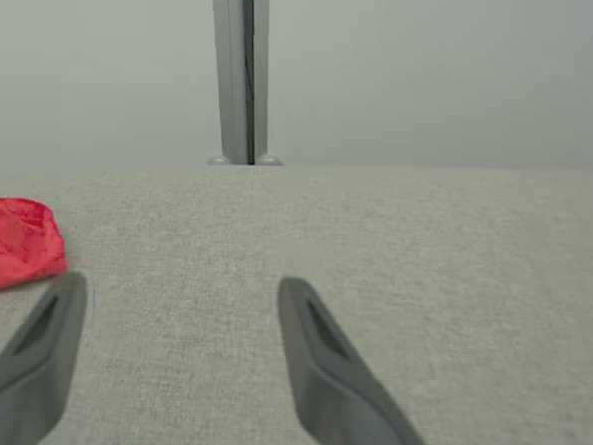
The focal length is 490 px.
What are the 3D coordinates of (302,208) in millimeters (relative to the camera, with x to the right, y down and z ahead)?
(2, -9, 329)

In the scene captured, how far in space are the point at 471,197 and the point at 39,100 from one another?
58.3 cm

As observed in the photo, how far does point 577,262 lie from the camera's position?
28.8 centimetres

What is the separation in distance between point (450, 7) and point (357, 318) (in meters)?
0.479

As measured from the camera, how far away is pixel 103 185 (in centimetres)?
36.3

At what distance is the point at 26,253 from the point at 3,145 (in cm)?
56.0

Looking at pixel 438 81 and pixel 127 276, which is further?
pixel 438 81

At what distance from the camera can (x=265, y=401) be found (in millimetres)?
191

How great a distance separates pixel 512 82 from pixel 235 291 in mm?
518

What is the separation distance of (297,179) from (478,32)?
0.357 m

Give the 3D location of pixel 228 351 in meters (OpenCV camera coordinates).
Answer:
(-0.029, 0.056, 0.210)

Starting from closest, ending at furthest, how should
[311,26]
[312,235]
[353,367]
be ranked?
[353,367], [312,235], [311,26]

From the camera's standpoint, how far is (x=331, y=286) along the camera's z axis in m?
0.256

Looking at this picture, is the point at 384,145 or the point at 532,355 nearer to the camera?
the point at 532,355

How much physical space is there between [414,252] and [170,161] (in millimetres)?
489

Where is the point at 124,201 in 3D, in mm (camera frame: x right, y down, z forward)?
(-120, -15, 332)

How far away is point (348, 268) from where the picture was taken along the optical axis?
0.884 feet

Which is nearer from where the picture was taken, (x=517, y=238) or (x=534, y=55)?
(x=517, y=238)

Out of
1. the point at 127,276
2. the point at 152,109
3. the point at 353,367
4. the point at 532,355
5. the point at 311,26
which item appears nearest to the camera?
the point at 353,367

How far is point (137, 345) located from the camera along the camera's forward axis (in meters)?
0.209

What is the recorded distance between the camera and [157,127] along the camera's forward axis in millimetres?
675

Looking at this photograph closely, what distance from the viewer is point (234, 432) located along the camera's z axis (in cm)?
17.7

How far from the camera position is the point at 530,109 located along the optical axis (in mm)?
657
